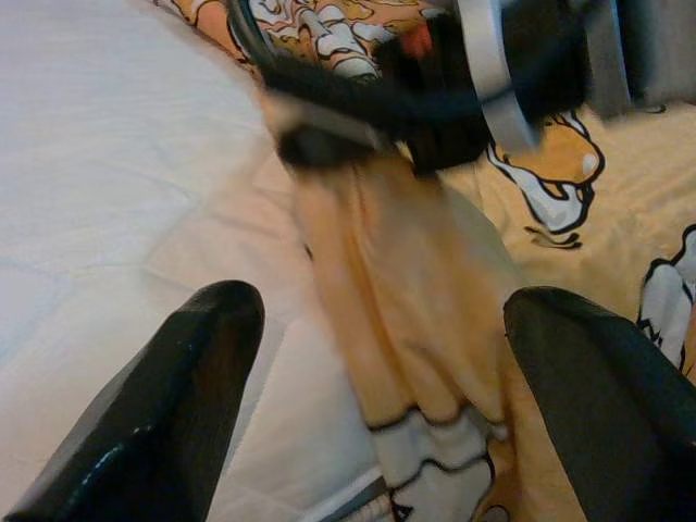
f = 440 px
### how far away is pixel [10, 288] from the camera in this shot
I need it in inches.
9.7 in

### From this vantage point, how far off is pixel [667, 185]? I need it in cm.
47.9 cm

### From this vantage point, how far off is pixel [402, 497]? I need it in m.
0.224 m

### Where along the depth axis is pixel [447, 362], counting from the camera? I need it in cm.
21.1 cm

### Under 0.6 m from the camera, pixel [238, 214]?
Yes

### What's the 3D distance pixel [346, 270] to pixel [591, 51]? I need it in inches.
5.4 in

